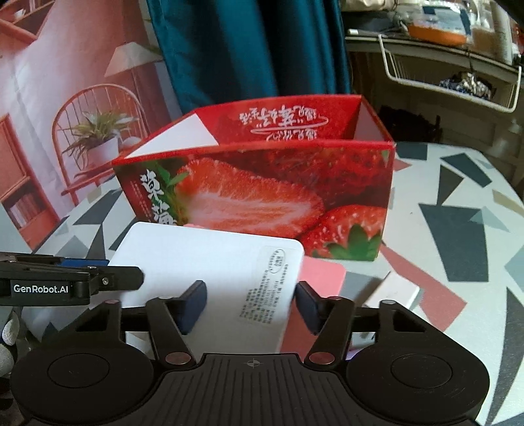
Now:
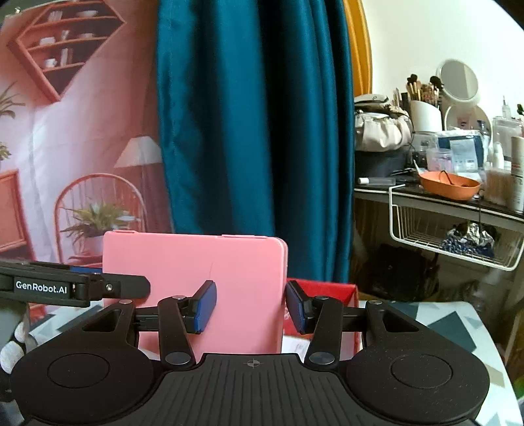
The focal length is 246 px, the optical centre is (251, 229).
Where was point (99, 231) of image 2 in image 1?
[99, 140]
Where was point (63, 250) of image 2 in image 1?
[67, 171]
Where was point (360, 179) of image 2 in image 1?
[350, 30]
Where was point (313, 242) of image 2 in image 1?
[314, 83]
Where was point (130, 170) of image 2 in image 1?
[120, 75]
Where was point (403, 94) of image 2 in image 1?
out of view
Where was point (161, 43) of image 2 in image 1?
out of view
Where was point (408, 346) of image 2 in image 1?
on the gripper
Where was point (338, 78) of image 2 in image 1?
out of view
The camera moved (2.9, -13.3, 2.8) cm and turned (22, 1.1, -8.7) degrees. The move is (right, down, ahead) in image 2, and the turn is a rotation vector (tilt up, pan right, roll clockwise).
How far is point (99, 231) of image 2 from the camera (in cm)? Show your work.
In image 1: (99, 140)
Lens distortion: too large to triangulate
Depth ≈ 86.8 cm
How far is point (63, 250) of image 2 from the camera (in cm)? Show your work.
In image 1: (67, 171)
Lens distortion: too large to triangulate
Depth ≈ 78.1 cm
